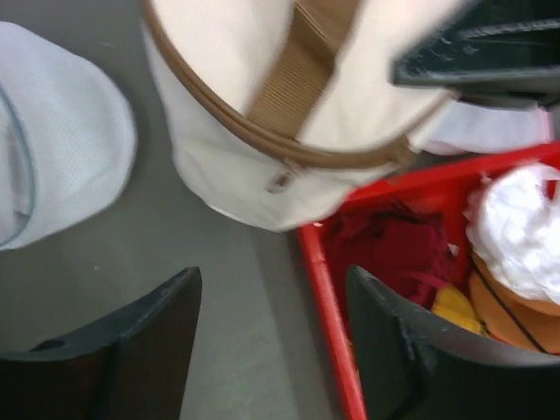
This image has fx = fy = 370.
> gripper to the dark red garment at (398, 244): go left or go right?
right
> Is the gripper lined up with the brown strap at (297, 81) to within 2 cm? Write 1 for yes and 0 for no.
0
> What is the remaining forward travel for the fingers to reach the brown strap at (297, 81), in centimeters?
5.8 cm
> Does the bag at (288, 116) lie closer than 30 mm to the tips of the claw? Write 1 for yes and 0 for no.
0
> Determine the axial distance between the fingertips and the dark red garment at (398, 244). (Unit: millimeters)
134 mm
